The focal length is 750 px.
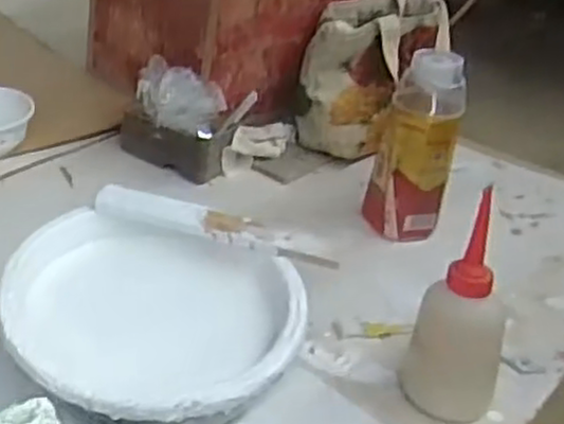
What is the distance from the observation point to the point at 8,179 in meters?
0.78

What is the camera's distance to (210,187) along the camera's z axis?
0.85 meters

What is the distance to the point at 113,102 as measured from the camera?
3.276 ft

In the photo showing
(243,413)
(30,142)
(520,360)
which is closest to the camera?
(243,413)

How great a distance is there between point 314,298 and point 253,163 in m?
0.23

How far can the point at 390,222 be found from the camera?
802mm

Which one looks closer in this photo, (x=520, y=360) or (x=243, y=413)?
(x=243, y=413)

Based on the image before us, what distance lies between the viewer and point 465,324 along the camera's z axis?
0.59 m

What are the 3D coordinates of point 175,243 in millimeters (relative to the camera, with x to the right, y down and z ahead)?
(-86, 25, 604)

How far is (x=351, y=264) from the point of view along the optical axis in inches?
30.18

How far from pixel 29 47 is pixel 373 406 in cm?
72.9

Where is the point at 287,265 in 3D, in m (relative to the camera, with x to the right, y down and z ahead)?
(0.002, 0.040, 0.595)

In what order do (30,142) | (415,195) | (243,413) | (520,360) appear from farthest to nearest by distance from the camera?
(30,142), (415,195), (520,360), (243,413)

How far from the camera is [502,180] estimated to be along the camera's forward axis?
3.207 feet

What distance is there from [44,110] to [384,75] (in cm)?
42.5

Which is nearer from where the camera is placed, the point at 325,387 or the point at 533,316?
the point at 325,387

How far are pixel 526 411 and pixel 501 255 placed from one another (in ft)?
0.80

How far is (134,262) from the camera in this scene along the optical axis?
1.964ft

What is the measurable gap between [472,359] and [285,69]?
18.61 inches

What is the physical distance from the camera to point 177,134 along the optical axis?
82.8cm

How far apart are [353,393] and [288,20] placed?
47.4 cm

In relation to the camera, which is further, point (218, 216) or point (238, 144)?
point (238, 144)

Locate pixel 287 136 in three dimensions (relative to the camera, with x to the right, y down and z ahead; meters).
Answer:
(0.005, -0.093, 0.930)
